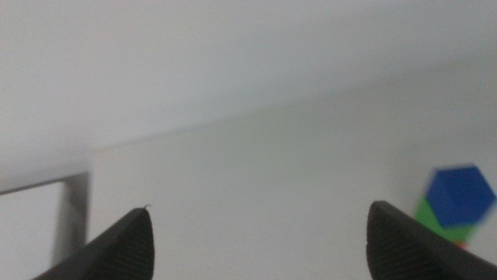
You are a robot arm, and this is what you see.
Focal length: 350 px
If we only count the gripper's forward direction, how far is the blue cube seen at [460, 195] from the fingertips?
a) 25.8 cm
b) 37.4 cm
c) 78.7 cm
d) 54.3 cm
a) 25.8 cm
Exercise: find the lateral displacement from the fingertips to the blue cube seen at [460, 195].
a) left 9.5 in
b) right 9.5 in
b) right 9.5 in
